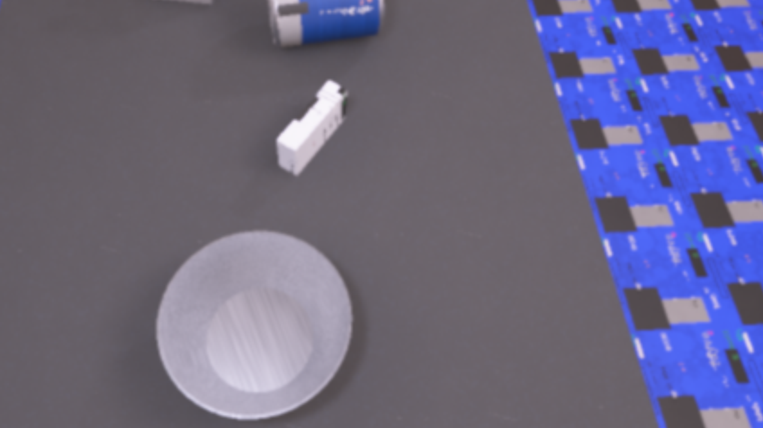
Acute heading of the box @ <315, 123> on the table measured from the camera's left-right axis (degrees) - 58°
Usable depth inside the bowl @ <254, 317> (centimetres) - 4.7 centimeters
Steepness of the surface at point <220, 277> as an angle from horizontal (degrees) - 56°
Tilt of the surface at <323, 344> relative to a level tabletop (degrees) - 54°
